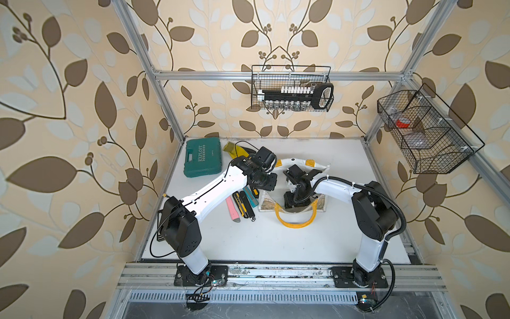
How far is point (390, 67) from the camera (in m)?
0.91
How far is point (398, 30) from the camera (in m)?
0.80
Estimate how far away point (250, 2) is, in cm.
73.7
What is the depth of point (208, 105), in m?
1.08
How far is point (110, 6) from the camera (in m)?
0.71
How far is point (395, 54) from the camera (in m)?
0.87
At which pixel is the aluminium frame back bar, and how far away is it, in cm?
(243, 75), 93.5 cm
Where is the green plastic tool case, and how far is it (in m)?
(202, 155), 1.081 m
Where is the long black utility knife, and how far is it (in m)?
(251, 214), 0.906 m
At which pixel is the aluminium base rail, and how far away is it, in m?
(136, 276), 0.766 m
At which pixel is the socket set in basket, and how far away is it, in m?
(318, 96), 0.845 m
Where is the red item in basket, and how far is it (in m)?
(401, 122), 0.821 m
